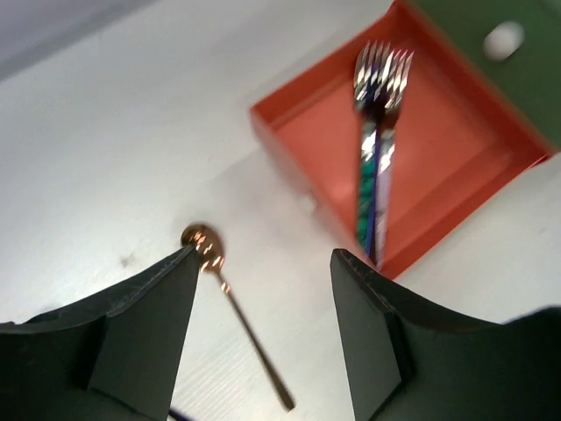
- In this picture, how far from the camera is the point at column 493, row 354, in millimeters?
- Roughly 43 mm.
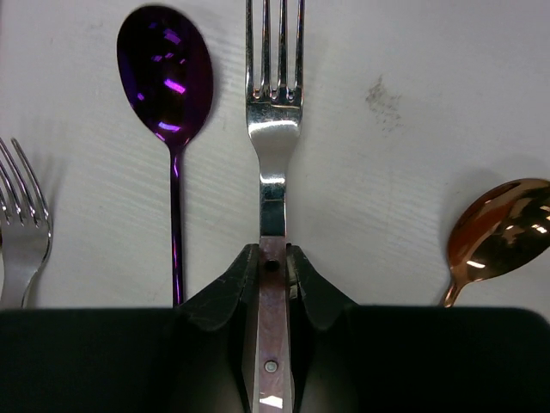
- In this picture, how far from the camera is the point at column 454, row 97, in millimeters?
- Roughly 151 mm.
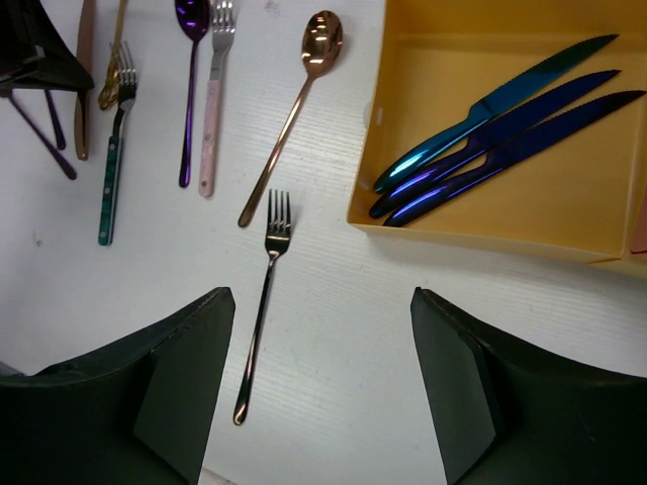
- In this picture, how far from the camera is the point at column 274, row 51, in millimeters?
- Roughly 385 mm.
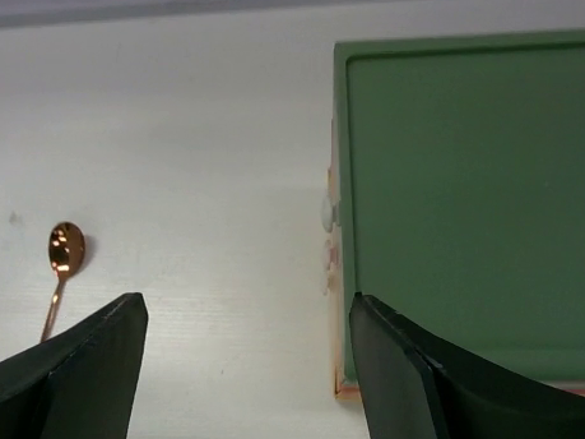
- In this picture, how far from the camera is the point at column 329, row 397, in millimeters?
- Roughly 422 mm.
